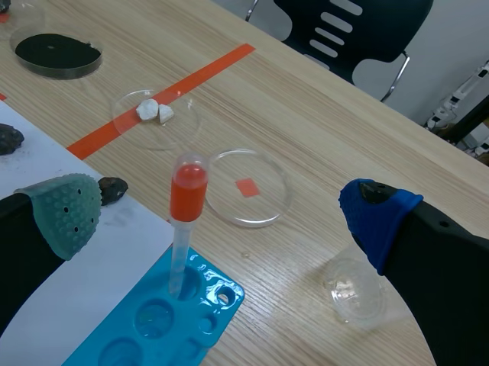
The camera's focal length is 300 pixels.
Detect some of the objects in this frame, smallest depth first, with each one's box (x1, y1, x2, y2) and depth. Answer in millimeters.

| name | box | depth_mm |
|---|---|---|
| plastic pipette | [169, 152, 209, 298] | 97 |
| blue silicone mold | [63, 249, 244, 366] | 146 |
| white paper sheet | [0, 102, 173, 366] | 237 |
| black rock | [99, 177, 128, 206] | 240 |
| black rock | [0, 124, 24, 156] | 245 |
| clear plastic cup | [325, 243, 411, 330] | 261 |
| clear petri dish | [206, 149, 293, 227] | 302 |
| white rock | [136, 99, 159, 120] | 308 |
| white rock | [159, 104, 174, 125] | 315 |
| clear petri dish | [112, 87, 201, 150] | 323 |
| clear petri dish | [10, 22, 103, 80] | 335 |
| black chair | [274, 0, 433, 102] | 975 |

